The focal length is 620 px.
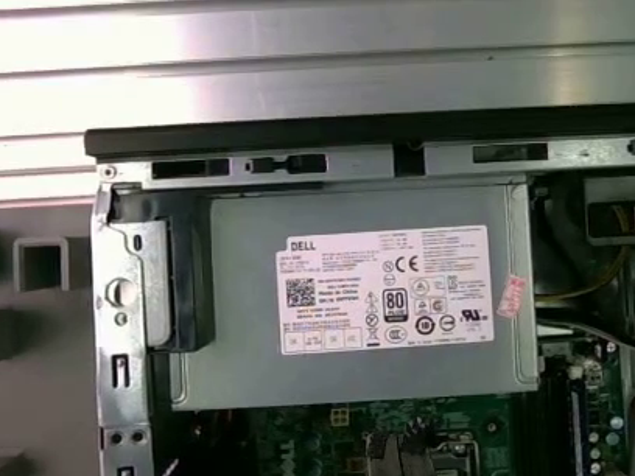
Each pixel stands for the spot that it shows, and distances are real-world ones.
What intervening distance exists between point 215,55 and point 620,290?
0.944 feet

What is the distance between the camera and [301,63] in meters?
0.383

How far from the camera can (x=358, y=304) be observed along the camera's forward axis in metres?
0.223

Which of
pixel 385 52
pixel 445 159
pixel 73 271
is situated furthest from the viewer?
pixel 385 52

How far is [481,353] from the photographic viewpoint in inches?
8.71

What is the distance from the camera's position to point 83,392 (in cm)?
38.6

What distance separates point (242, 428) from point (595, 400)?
20.6cm

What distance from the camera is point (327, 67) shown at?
382 mm

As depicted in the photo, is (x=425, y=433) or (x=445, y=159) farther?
(x=425, y=433)

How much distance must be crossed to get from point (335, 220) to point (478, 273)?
2.18 inches

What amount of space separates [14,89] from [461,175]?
30.6 cm

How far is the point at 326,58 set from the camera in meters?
0.382

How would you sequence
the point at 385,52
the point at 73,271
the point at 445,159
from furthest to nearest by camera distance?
the point at 385,52
the point at 73,271
the point at 445,159

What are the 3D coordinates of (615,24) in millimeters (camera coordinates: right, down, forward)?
(190, -136, 373)

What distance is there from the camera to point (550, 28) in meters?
0.375

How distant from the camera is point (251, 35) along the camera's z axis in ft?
1.260

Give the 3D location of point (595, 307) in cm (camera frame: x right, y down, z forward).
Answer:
(16.8, 4.2, 36.2)

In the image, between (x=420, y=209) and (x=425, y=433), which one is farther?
(x=425, y=433)

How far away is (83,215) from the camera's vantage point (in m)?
0.386

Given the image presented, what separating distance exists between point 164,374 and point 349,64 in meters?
0.234

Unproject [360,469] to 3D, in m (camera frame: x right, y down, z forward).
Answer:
(0.025, 0.133, 0.358)

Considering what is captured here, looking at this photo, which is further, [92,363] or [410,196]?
[92,363]

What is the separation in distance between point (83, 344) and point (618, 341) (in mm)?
319
